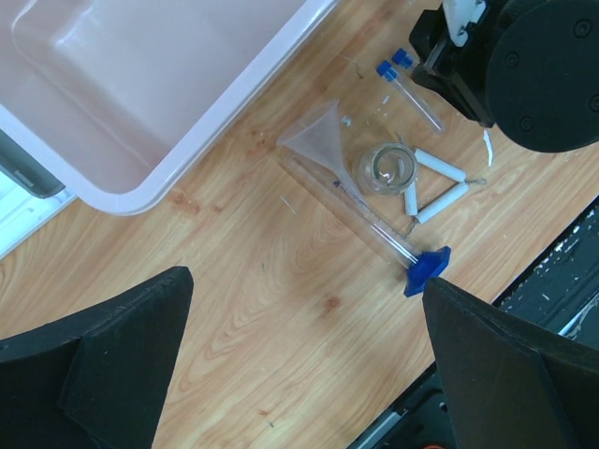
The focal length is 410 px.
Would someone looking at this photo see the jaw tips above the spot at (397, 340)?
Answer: Yes.
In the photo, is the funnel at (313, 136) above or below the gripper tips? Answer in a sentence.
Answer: In the photo, the funnel at (313, 136) is above the gripper tips.
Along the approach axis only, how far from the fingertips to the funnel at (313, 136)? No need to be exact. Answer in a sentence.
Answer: That'd be 187 mm.
